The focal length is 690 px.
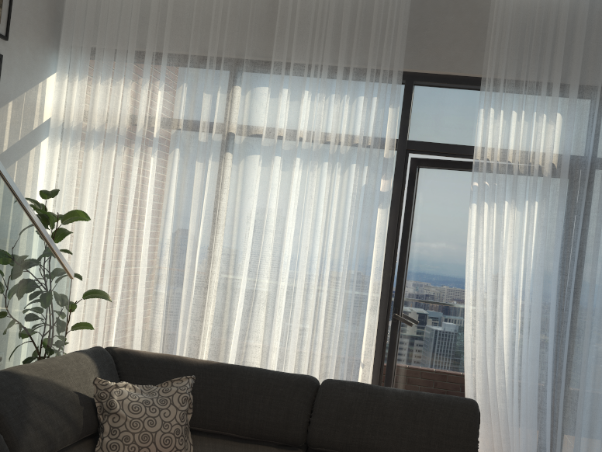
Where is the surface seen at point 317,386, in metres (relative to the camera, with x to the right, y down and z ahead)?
(0.07, 0.65, 2.79)

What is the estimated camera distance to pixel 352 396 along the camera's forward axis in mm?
2691

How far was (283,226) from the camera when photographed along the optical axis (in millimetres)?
4343

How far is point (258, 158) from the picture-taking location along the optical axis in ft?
14.9

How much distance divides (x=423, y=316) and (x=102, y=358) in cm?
241

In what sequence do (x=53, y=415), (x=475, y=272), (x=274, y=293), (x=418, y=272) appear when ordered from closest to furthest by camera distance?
(x=53, y=415)
(x=475, y=272)
(x=274, y=293)
(x=418, y=272)

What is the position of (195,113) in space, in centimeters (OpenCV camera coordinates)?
(-70, -74, 462)

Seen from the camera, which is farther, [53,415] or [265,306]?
[265,306]

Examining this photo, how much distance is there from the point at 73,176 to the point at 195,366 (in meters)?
2.26

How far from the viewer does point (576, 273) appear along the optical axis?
410cm

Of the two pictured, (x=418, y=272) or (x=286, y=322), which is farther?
(x=418, y=272)

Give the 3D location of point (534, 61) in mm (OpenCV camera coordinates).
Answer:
(1395, -979, 4080)

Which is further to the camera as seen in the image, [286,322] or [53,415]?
[286,322]

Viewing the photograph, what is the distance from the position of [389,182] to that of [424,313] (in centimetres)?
98

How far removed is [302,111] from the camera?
4521mm

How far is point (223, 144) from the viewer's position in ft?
14.7

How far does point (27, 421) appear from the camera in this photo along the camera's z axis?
7.08 feet

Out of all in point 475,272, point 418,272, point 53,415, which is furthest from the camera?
point 418,272

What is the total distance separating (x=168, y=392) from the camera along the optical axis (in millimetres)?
2632

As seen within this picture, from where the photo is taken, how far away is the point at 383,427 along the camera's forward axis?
8.44 ft

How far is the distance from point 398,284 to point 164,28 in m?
2.33

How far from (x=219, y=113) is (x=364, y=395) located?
94.6 inches

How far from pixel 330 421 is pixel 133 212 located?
242cm
